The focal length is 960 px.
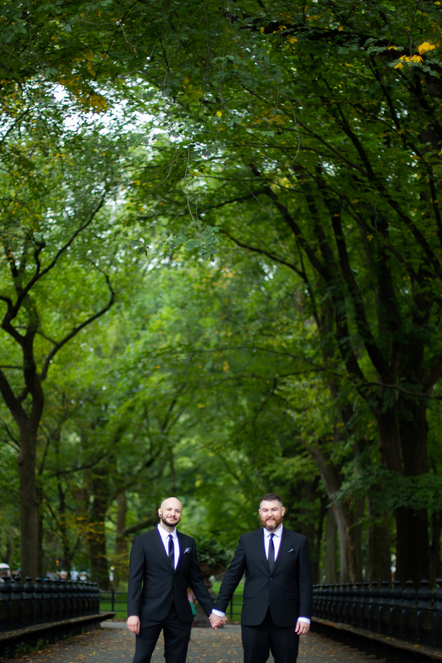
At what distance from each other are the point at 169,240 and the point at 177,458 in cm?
3210

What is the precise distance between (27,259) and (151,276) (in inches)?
691

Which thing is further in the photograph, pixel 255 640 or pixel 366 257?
pixel 366 257

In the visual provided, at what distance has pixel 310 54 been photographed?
12817 mm

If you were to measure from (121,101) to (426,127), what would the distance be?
8238mm

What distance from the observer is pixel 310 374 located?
2559 cm

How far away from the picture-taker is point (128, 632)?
25041mm

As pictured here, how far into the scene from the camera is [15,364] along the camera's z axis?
1313 inches

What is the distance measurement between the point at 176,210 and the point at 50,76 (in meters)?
9.04

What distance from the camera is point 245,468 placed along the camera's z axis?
113ft

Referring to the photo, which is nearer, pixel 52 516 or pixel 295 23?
pixel 295 23

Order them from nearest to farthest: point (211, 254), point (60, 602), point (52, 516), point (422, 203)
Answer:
point (211, 254), point (422, 203), point (60, 602), point (52, 516)

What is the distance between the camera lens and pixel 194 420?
36869mm

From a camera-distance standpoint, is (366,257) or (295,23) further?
(366,257)

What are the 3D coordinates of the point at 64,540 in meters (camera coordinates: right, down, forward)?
(-5.90, 7.89, 36.17)

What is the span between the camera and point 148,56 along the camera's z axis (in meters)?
12.4

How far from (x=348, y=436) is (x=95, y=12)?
48.7ft

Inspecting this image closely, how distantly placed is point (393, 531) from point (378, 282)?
62.6 ft

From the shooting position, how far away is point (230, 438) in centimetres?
2612

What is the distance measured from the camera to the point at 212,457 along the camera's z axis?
39.8 metres

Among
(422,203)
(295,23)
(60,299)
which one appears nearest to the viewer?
(295,23)

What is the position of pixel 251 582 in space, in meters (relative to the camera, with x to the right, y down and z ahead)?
(0.24, 2.01, 7.69)

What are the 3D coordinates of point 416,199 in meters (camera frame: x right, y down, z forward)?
(3.11, -2.11, 15.46)
